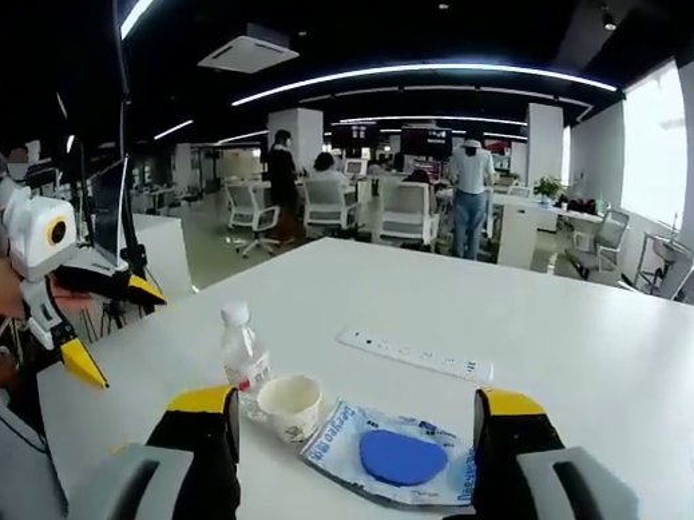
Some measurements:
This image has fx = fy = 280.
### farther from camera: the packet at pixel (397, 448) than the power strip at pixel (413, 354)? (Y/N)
N.

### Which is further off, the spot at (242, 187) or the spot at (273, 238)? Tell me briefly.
The more distant is the spot at (273, 238).

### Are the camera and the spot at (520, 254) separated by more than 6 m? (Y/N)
N.

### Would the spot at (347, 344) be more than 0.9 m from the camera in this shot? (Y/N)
N.

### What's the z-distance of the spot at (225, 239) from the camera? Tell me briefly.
Looks like 3.92 m.

